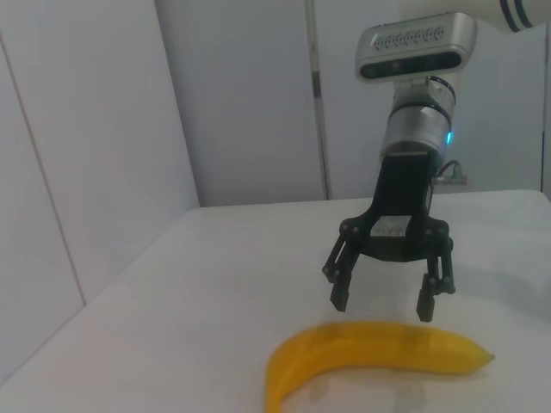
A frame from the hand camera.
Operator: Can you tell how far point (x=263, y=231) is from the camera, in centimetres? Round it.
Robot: It's roughly 78 centimetres from the lens.
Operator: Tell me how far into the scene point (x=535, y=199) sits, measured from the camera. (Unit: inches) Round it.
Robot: The camera is 29 inches from point (x=535, y=199).
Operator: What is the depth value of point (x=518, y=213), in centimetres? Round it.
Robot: Point (x=518, y=213) sits about 71 centimetres away.
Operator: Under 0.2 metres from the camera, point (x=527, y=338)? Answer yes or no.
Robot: No
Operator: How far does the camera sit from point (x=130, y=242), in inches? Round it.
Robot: That's 30 inches.
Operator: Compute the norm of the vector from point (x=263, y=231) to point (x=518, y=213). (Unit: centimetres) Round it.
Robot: approx 35 centimetres
